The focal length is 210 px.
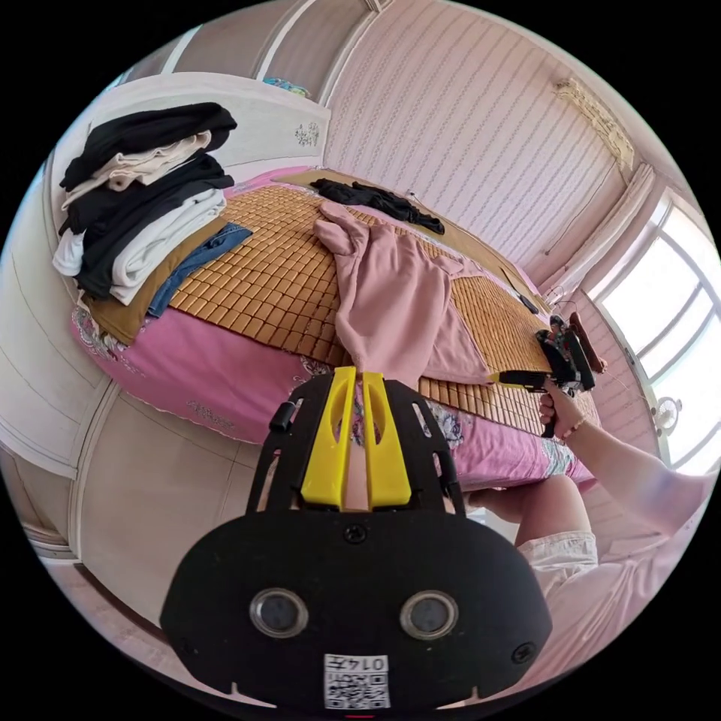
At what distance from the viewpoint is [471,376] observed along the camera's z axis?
428 millimetres

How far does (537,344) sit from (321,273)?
0.957m

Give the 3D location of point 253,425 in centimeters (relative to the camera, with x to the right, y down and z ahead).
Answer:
(-16.3, 8.5, 28.7)

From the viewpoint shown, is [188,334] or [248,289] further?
[248,289]

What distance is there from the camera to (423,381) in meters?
0.381

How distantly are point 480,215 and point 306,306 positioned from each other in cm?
206.7

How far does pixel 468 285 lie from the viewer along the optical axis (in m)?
0.755

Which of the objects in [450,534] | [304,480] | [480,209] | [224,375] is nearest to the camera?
[450,534]

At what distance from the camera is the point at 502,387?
47.7 cm

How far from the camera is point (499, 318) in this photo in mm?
709

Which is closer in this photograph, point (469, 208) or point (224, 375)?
point (224, 375)

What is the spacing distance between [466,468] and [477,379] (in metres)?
0.192

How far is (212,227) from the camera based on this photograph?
30.7 centimetres

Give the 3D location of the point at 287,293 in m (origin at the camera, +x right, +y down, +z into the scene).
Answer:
(-0.146, -0.147, 0.382)

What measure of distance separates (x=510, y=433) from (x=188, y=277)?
77.7 cm

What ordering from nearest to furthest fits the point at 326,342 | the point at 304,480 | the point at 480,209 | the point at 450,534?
the point at 450,534 → the point at 304,480 → the point at 326,342 → the point at 480,209

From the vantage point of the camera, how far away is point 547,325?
1.057m

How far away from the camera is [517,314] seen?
33.19 inches

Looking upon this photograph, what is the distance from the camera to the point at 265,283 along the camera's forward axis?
0.378 meters

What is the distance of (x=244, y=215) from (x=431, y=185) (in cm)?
168.9

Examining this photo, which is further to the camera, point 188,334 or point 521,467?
point 521,467

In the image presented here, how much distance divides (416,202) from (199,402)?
80.33 inches

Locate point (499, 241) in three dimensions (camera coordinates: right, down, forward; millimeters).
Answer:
(1359, -1255, 1603)
